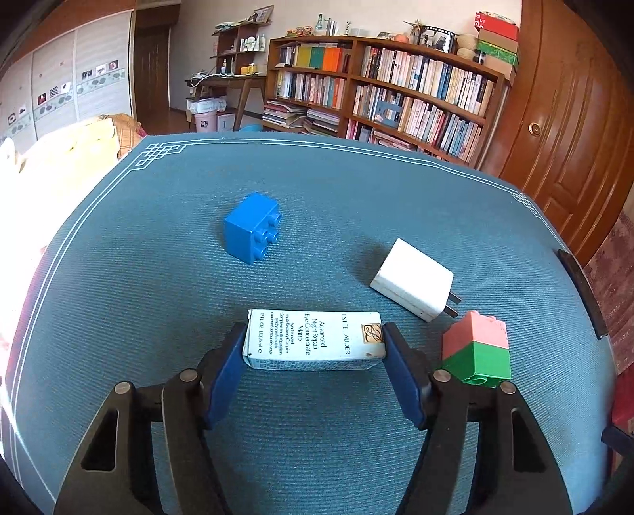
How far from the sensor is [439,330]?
141mm

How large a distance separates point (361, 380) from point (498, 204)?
1.176 feet

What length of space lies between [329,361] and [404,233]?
0.468 ft

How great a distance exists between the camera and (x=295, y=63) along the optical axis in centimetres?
133.2

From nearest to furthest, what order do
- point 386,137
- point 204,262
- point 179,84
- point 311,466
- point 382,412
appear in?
point 311,466 → point 382,412 → point 204,262 → point 386,137 → point 179,84

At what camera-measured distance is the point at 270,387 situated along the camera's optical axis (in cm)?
10.8

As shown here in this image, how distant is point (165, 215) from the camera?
7.01 inches

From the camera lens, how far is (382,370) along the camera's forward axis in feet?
0.393

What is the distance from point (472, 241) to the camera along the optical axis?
0.214m

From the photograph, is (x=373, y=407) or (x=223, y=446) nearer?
(x=223, y=446)

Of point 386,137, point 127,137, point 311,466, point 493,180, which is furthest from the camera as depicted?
point 386,137

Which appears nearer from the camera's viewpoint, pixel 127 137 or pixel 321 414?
pixel 321 414

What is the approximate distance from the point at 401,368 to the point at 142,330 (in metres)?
0.137

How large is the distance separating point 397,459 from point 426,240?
17.4 cm

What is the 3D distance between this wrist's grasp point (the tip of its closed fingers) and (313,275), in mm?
38

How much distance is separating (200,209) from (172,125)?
12.035ft

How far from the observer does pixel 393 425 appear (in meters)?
0.100

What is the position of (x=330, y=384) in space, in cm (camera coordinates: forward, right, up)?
(11.3, 0.9, -6.1)

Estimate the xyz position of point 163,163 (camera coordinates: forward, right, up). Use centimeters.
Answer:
(24.1, -18.5, 12.6)

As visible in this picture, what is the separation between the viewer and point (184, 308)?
5.03 inches

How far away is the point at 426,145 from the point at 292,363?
4.201ft

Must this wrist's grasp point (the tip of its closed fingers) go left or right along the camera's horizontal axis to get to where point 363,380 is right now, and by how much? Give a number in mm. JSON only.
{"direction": "right", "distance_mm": 27}

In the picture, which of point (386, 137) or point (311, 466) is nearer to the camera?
point (311, 466)

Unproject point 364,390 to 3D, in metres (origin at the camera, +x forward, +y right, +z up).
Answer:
(0.112, 0.027, -0.065)

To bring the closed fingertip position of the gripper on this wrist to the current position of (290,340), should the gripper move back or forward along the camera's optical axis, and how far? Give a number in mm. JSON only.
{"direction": "back", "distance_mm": 28}

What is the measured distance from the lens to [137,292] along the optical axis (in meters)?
0.128

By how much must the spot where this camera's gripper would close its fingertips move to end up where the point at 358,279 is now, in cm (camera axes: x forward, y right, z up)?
(2.9, 3.0, 2.5)
